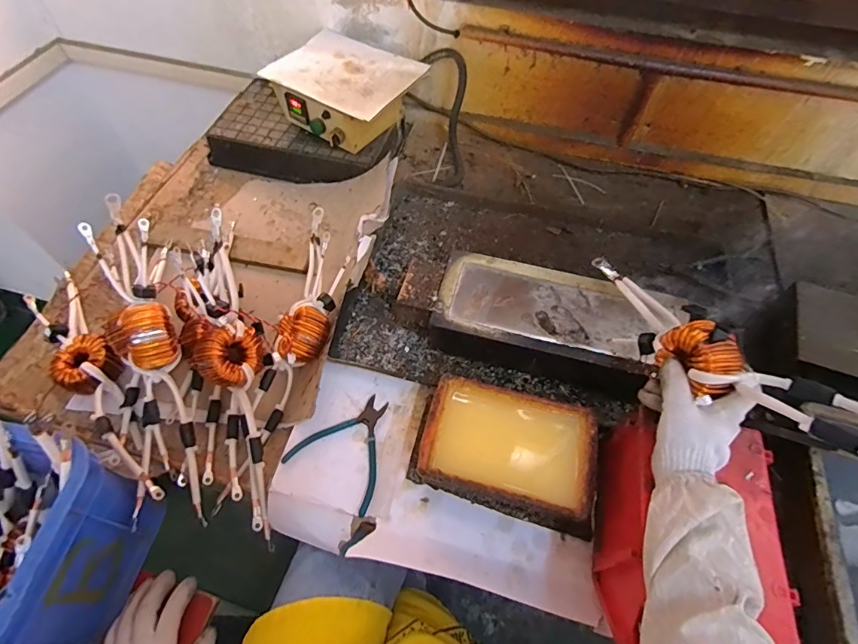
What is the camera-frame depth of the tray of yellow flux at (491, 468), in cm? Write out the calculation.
Edges: (420, 427), (595, 480)
Real size across the view ≈ 22.7 cm
Apparent size = √((595 − 420)² + (480 − 427)²) = 183 px
Focal length ≈ 450 px
Depth = focal length × real size / apparent size = 450 × 22.7 / 183 = 55.8 cm
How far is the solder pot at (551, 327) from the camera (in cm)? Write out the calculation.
Edges: (432, 311), (648, 368)
Real size across the view ≈ 32.3 cm
Apparent size = √((648 − 432)² + (368 − 311)²) = 223 px
Depth = focal length × real size / apparent size = 450 × 32.3 / 223 = 65.2 cm
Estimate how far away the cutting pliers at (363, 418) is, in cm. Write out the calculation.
Edges: (373, 394), (359, 517)
Real size across the view ≈ 16.2 cm
Apparent size = √((373 − 359)² + (517 − 394)²) = 124 px
Depth = focal length × real size / apparent size = 450 × 16.2 / 124 = 58.8 cm
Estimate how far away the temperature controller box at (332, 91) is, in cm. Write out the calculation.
Edges: (277, 59), (396, 123)
Real size across the view ≈ 25.6 cm
Apparent size = √((396 − 277)² + (123 − 59)²) = 135 px
Depth = focal length × real size / apparent size = 450 × 25.6 / 135 = 85.3 cm
